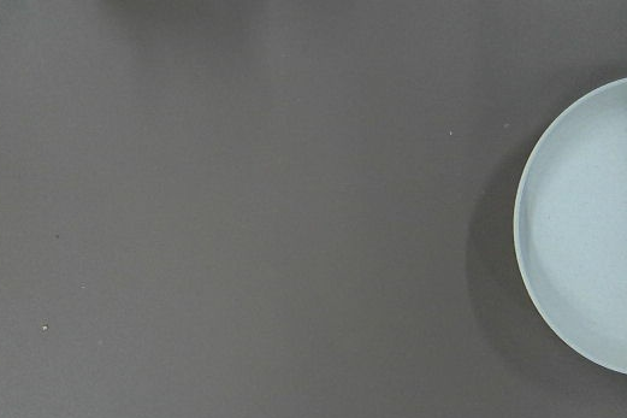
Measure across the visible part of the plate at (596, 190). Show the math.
Real span ≈ 18.2 cm
Edges: (594, 90), (594, 360)
Span in pixels = 360 - 90 = 270 px
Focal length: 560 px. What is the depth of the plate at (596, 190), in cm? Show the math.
Depth = focal length · real span / span in pixels = 560 · 18.2 / 270 = 37.7 cm
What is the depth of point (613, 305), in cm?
38.8
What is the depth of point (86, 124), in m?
0.37
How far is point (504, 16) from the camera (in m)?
0.38
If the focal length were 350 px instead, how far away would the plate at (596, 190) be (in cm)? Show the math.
Depth = focal length · real span / span in pixels = 350 · 18.2 / 270 = 23.6 cm
